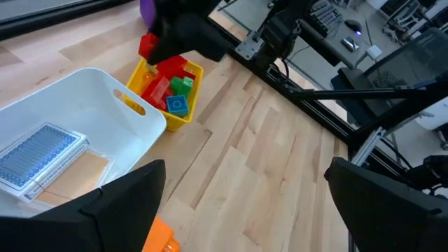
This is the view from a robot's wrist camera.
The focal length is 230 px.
- How far apart are the fingertips and the blue cards, in cm? Roughly is fine.
- 28cm
